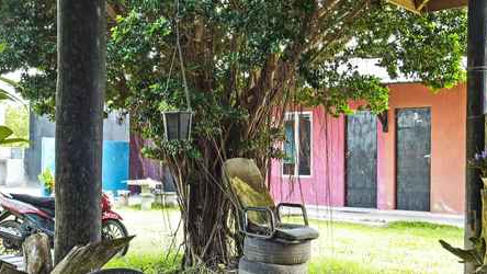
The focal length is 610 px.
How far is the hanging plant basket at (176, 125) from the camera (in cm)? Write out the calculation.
Edge pixels: (162, 117), (193, 117)
Actual size ≈ 18.3 cm
Apparent size = 193 − 162 = 31 px
Distance from the camera = focal length × actual size ÷ apparent size = 610 × 18.3 ÷ 31 = 360.1 cm
